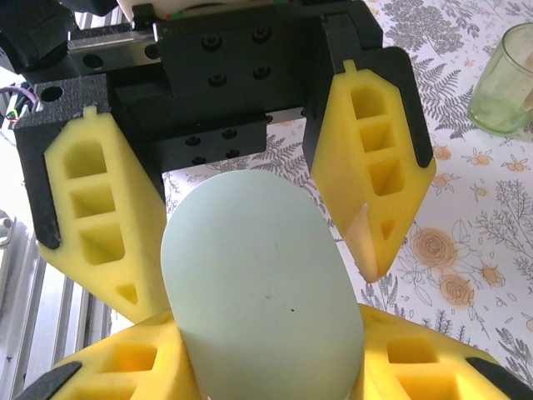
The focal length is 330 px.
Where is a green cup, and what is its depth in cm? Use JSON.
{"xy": [504, 80], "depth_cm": 31.8}
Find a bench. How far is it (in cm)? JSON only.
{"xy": [466, 250], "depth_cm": 31.1}
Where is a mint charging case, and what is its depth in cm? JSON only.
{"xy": [249, 250], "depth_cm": 7.2}
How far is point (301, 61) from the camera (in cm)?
11.8
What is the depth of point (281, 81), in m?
0.124
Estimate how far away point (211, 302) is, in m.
0.071
